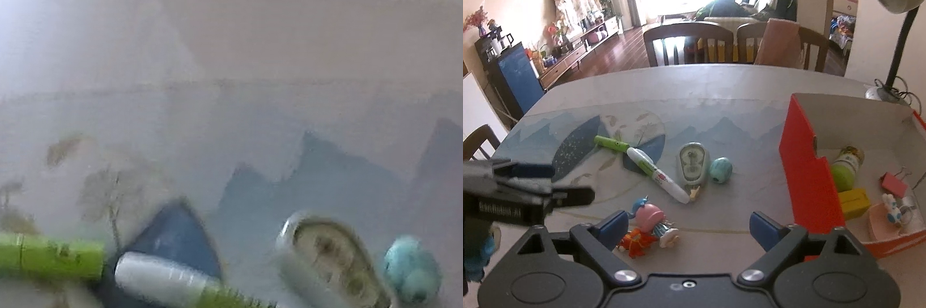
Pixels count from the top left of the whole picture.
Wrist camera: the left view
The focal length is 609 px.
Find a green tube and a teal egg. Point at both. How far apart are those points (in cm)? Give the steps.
Green tube: pixel (24, 254), depth ~ 27.6 cm
Teal egg: pixel (412, 269), depth ~ 32.0 cm
Gap in the image plane ~ 19.5 cm
Depth gap = 32.0 - 27.6 = 4.4 cm
Straight-line distance = sqrt(gap in the image plane**2 + depth gap**2) = sqrt(19.5**2 + 4.4**2) = 20.0 cm
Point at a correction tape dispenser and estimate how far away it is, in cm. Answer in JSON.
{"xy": [336, 273], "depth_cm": 31.3}
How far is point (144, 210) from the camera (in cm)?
33.3
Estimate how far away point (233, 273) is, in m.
0.318
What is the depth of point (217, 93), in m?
0.429
